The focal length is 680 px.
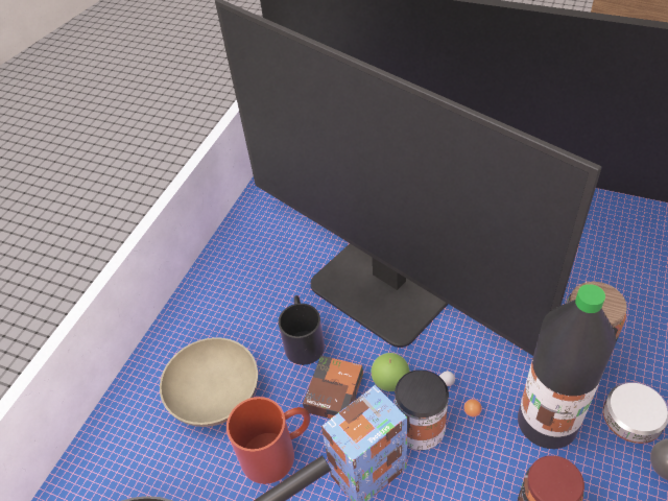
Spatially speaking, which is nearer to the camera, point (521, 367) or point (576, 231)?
point (576, 231)

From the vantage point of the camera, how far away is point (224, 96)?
8.913 ft

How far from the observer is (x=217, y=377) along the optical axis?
3.626ft

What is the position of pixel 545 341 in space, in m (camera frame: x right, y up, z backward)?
(0.259, -0.112, -0.838)

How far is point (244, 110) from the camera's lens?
1.15 metres

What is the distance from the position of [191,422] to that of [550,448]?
1.720 ft

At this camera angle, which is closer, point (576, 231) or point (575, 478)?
point (576, 231)

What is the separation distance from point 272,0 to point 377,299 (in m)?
0.60

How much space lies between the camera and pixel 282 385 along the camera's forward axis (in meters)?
1.09

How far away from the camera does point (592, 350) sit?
80.8 cm

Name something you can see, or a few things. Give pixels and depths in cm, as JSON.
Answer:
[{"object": "box", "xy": [332, 386], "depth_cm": 105.0}, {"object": "bowl", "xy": [208, 381], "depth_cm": 110.1}, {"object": "bottle", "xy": [566, 370], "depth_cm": 83.4}, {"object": "can", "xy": [423, 407], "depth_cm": 92.7}]

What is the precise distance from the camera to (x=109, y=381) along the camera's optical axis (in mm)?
1110

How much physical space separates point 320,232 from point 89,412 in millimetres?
515

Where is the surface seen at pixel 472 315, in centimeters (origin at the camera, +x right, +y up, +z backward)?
(21.3, -10.0, -105.4)

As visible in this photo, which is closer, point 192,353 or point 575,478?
point 575,478

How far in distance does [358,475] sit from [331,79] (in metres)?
0.53

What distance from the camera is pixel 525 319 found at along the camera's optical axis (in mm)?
966

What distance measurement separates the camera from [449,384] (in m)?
1.06
